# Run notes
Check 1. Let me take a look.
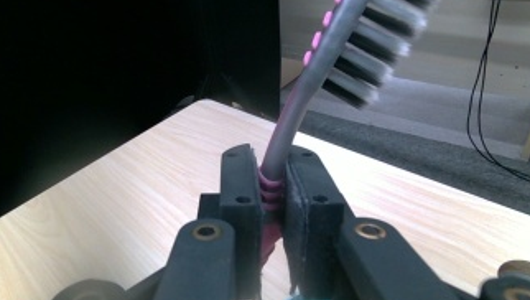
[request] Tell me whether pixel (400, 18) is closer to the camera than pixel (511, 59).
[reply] Yes
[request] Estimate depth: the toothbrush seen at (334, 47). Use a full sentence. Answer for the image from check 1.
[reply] From the lens, the toothbrush seen at (334, 47) is about 0.08 meters away.
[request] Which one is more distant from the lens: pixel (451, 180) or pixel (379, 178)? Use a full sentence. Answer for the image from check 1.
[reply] Comparing pixel (451, 180) with pixel (379, 178), the object at greater depth is pixel (451, 180).
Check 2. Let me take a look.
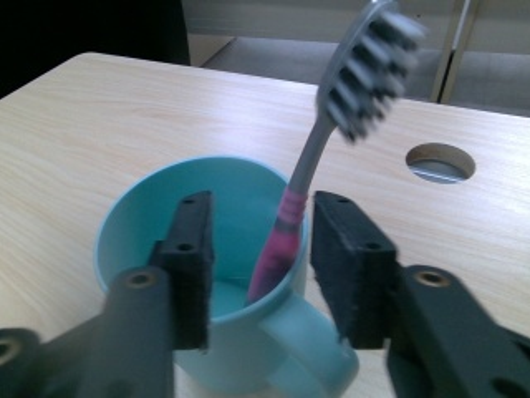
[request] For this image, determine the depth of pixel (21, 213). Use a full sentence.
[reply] In camera coordinates, pixel (21, 213) has a depth of 0.31 meters.
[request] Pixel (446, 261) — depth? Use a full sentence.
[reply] Pixel (446, 261) lies at roughly 0.24 meters from the camera.
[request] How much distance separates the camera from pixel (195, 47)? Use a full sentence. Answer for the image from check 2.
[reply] The picture puts pixel (195, 47) at a depth of 1.91 meters.
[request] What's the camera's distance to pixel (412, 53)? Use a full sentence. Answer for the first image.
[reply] The depth of pixel (412, 53) is 1.45 meters.
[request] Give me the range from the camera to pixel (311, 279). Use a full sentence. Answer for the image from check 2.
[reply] In camera coordinates, pixel (311, 279) has a depth of 0.24 meters.
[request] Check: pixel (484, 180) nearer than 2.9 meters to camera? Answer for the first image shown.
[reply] Yes
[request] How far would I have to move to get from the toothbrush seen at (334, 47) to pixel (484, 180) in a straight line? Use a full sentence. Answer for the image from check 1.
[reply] The 3D distance between the toothbrush seen at (334, 47) and pixel (484, 180) comes to 1.54 meters.
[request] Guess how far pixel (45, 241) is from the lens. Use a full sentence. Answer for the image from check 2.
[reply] Pixel (45, 241) has a depth from the camera of 0.28 meters.
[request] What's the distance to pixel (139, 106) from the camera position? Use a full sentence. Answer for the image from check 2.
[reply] The camera is separated from pixel (139, 106) by 0.42 meters.
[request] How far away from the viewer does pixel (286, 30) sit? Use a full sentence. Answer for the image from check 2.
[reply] Measured from the camera, pixel (286, 30) is 1.49 meters away.
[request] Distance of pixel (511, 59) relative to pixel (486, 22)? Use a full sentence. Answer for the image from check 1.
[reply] Measured point to point, pixel (486, 22) and pixel (511, 59) are 0.15 meters apart.
